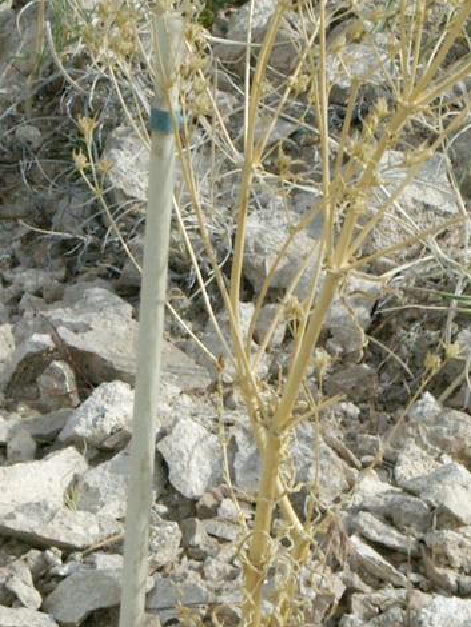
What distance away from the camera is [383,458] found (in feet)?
8.64

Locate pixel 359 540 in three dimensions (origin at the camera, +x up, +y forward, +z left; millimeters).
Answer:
(-393, 2361, -215)

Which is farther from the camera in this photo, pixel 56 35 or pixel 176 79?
pixel 56 35

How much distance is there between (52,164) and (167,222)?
1.74m

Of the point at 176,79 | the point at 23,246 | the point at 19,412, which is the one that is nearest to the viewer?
the point at 176,79

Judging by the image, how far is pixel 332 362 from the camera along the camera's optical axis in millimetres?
2858

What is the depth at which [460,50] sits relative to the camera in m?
3.54

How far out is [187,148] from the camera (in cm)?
193

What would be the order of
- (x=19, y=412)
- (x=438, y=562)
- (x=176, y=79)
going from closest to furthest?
(x=176, y=79), (x=438, y=562), (x=19, y=412)

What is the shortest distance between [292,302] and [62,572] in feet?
2.47

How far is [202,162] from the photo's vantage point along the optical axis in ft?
10.9

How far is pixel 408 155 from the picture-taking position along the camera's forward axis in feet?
5.65

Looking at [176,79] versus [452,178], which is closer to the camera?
[176,79]

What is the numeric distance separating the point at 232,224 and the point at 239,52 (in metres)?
0.70

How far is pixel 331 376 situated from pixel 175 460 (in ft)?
1.50

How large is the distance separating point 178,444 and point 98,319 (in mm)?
477

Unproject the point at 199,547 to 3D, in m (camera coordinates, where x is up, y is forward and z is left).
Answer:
(-0.41, 2.42, 0.06)

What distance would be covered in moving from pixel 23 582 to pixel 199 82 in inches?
38.3

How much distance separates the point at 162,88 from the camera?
174cm

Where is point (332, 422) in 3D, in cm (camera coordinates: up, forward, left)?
(-22, 274, -20)

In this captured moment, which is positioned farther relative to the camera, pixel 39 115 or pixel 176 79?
pixel 39 115

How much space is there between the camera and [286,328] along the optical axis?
2.90 meters

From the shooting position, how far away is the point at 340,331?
292 centimetres
